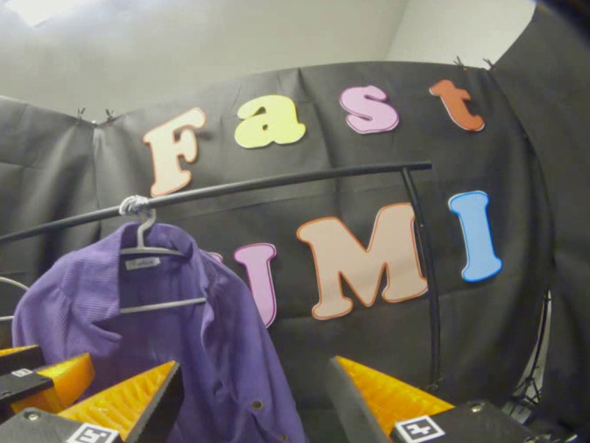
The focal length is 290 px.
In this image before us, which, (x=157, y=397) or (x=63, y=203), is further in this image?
(x=63, y=203)

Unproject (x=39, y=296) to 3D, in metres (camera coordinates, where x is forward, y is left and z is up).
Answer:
(0.228, 0.311, -0.098)

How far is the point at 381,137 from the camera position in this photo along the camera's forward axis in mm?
829

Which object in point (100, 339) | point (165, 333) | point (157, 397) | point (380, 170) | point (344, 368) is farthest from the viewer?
point (380, 170)

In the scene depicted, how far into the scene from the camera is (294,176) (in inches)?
16.75

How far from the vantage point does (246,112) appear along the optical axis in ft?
2.891

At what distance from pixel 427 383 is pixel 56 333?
3.038 feet

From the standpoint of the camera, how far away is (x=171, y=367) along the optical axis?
0.117 m

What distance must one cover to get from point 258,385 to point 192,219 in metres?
0.581

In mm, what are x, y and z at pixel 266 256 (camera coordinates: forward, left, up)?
(748, 77, -107)

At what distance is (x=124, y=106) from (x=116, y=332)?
3.390ft

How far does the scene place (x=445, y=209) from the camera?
748mm

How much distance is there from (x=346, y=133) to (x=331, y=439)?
1.089 m

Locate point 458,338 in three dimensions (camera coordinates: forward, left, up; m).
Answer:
(0.676, -0.513, -0.371)

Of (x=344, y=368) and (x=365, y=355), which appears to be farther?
(x=365, y=355)

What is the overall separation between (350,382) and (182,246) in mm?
345

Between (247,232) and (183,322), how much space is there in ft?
1.337

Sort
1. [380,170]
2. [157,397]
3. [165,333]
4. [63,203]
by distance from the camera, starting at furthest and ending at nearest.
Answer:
1. [63,203]
2. [380,170]
3. [165,333]
4. [157,397]

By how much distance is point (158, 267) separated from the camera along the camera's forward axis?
38.2cm

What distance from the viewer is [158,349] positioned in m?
0.352

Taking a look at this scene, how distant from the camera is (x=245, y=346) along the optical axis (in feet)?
1.307

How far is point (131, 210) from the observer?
36.3cm
